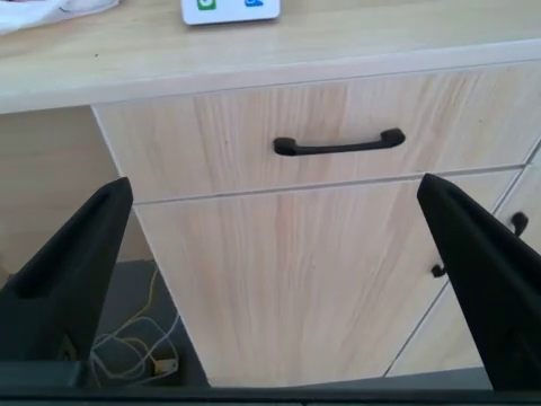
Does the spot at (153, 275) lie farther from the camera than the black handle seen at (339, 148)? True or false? true
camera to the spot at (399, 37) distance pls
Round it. 35 centimeters
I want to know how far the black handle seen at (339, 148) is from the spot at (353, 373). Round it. 80 centimeters
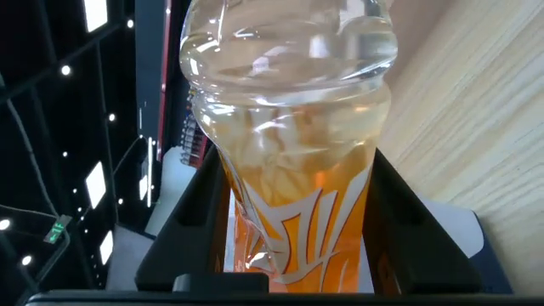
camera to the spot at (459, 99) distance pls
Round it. 22 centimeters
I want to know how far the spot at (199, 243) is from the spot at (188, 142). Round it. 211 centimeters
